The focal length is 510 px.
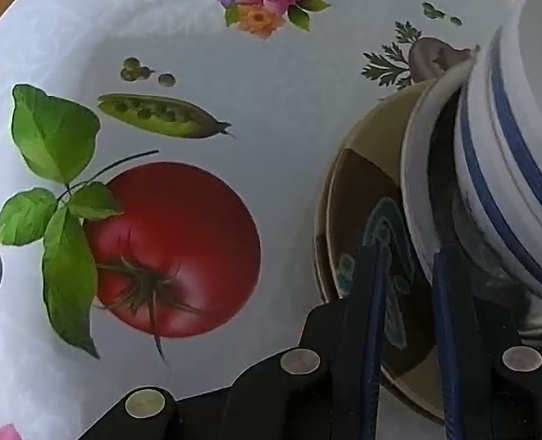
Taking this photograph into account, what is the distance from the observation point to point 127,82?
20.7cm

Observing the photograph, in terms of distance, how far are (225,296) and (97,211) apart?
58mm

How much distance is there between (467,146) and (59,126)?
158 mm

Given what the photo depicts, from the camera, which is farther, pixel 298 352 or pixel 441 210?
pixel 441 210

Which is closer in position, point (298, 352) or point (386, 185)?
point (298, 352)

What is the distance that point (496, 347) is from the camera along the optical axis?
80 millimetres

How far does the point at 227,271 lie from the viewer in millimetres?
187

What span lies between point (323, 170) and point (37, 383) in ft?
0.468

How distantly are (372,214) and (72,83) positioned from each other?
0.137m

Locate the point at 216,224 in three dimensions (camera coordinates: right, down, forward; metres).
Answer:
(-0.021, 0.002, 0.193)

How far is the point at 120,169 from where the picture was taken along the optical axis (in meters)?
0.194

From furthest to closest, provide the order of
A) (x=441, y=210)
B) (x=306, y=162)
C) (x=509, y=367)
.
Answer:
(x=306, y=162), (x=441, y=210), (x=509, y=367)

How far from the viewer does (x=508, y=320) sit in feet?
0.283

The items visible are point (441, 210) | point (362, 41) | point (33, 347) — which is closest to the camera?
point (441, 210)

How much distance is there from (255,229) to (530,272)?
108 mm

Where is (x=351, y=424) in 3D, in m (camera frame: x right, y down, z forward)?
(0.011, 0.032, 0.074)

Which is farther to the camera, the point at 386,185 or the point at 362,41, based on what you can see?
the point at 362,41

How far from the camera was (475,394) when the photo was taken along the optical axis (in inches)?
2.83

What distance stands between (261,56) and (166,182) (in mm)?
75

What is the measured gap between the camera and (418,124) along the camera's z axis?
0.148 m

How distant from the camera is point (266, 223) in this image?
197 mm

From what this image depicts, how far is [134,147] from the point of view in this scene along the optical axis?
0.648 ft

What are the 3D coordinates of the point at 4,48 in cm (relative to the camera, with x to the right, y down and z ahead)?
(-12.7, -6.9, 20.0)
